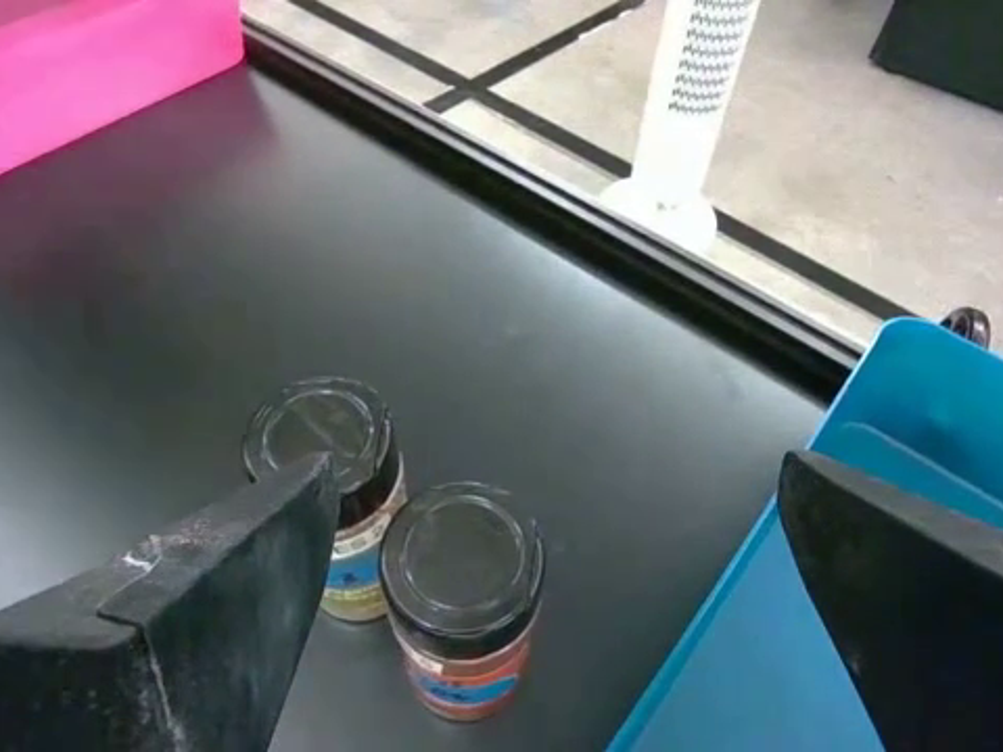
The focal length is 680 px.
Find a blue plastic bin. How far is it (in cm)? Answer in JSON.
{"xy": [953, 425], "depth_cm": 30.5}
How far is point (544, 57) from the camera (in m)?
2.157
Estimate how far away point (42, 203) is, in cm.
40.8
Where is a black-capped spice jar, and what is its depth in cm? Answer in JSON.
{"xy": [460, 556], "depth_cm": 17.8}
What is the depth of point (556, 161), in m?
1.826
